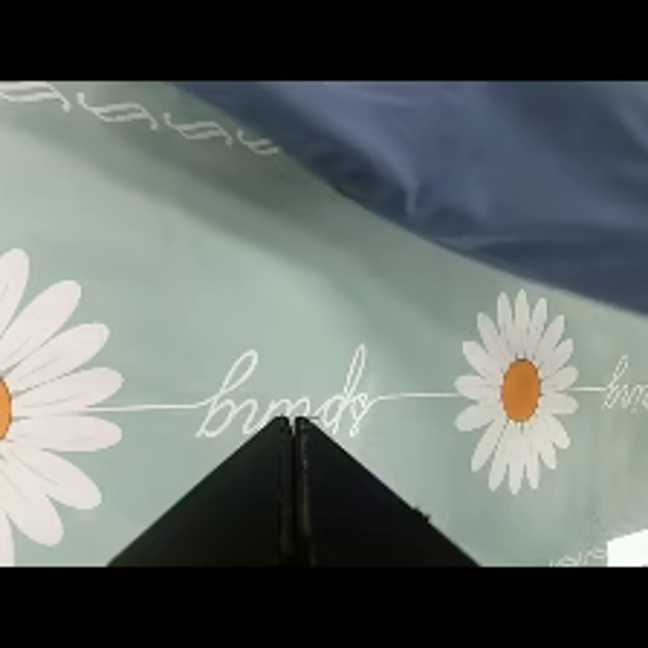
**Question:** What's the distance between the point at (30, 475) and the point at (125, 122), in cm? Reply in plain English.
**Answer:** From the point at (30, 475) to the point at (125, 122) it is 13.8 cm.

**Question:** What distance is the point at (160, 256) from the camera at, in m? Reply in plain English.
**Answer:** In this image, the depth of the point at (160, 256) is roughly 0.280 m.

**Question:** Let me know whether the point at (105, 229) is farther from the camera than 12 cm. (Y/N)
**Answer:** Y

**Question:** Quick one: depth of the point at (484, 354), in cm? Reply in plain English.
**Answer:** Relative to the camera, the point at (484, 354) sits at a depth of 40.0 cm.

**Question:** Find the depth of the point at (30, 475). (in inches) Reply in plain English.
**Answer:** The distance between the lens and the point at (30, 475) is 9.9 in.

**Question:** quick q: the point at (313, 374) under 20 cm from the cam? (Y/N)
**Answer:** N

